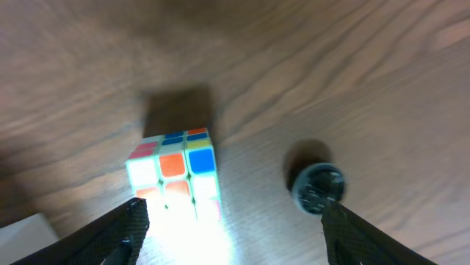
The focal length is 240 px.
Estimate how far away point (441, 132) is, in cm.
25.0
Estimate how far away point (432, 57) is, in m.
0.230
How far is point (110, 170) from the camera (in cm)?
20.4
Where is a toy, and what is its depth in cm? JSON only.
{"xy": [170, 164], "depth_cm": 15.4}
